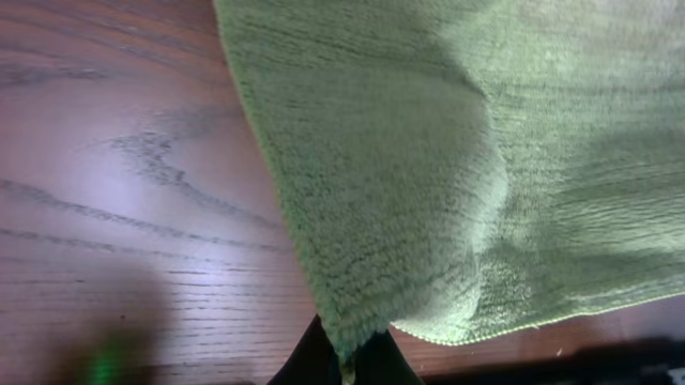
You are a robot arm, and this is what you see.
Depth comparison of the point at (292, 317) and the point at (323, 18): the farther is the point at (292, 317).
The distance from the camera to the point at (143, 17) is 141 mm.
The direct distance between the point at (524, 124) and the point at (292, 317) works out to 187 mm.
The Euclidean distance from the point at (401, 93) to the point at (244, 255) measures 120 mm.
